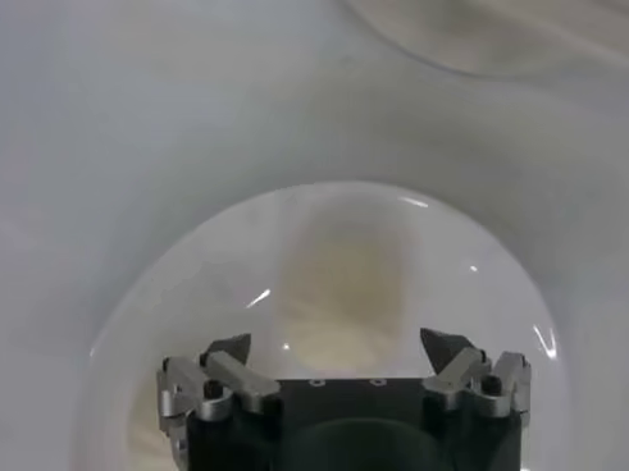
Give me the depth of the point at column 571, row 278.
It's roughly 31.7 cm from the lens.
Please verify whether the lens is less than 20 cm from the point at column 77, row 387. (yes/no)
no
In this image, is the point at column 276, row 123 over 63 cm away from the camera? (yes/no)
no
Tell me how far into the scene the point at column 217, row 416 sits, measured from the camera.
14.3 cm.
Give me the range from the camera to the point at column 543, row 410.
I'd estimate 29.8 cm.
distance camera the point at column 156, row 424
I'd say 25.6 cm.
